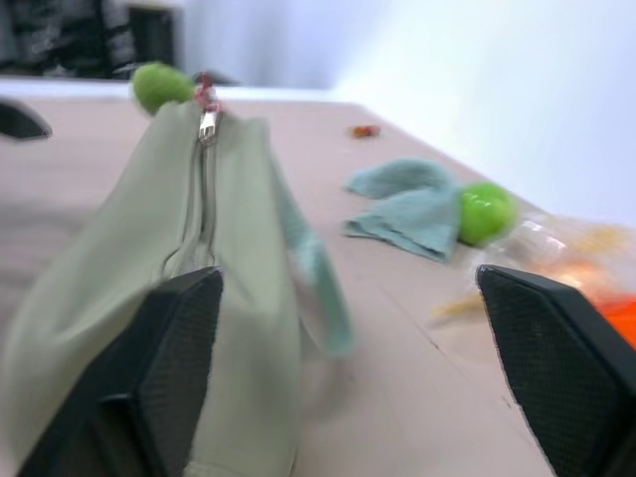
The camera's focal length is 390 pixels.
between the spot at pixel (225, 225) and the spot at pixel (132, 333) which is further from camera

spot at pixel (225, 225)

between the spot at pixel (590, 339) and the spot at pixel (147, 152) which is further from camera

spot at pixel (147, 152)

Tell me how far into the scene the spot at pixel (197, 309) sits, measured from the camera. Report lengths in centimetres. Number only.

8.2

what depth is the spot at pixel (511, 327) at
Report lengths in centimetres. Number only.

8.6

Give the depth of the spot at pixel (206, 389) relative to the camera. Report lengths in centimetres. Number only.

8.5

